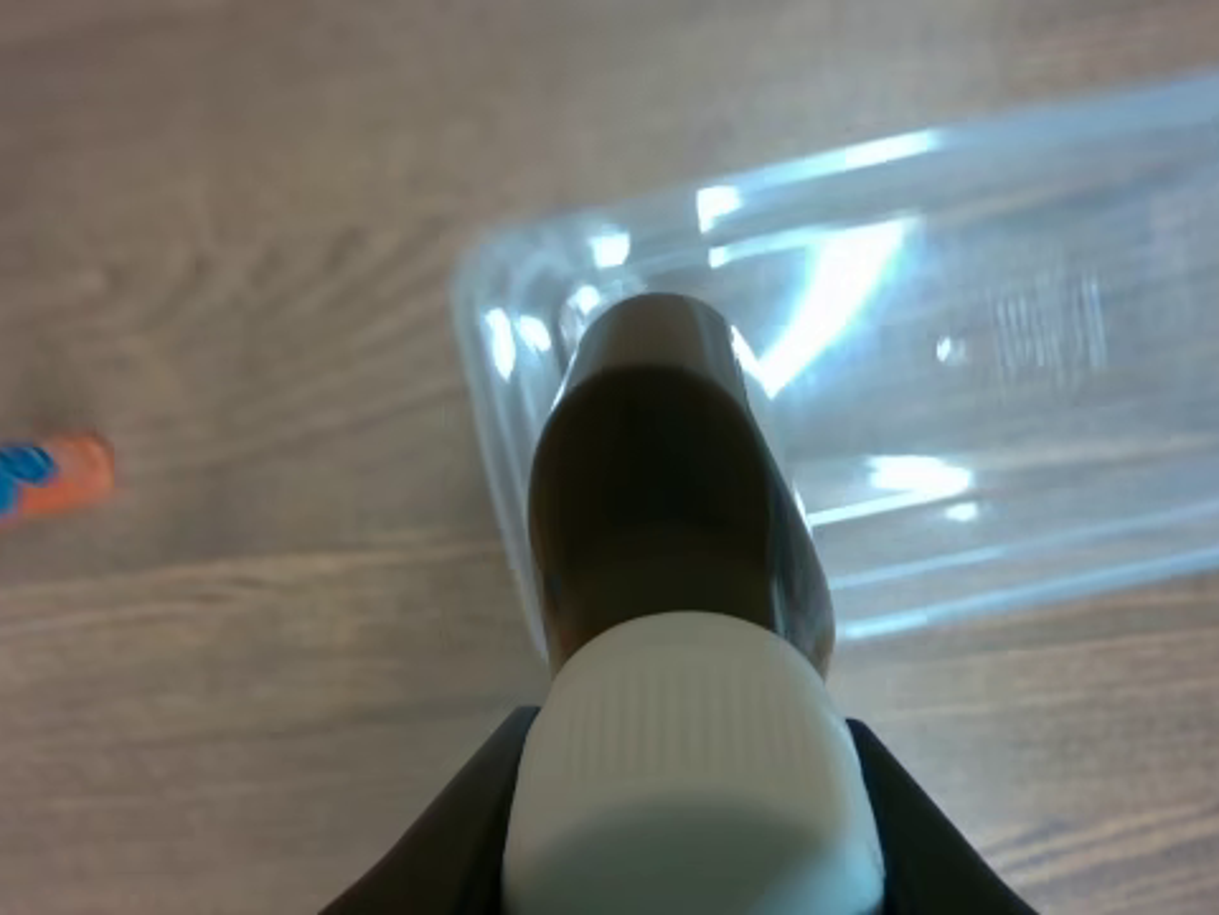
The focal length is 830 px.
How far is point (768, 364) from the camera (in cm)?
32.5
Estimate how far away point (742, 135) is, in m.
0.314
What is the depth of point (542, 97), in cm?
31.2
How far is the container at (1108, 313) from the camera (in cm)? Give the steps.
Real span ≈ 19.2 cm
Edge pixels: (965, 124), (1061, 594)
Span in pixels = √((1061 - 965)² + (594 - 124)²) = 480 px
Depth = focal length × real span / span in pixels = 830 × 19.2 / 480 = 33.2 cm
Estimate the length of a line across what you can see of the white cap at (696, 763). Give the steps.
Real span ≈ 3.0 cm
Edge pixels: (521, 763), (857, 763)
Span in pixels = 857 - 521 = 336 px
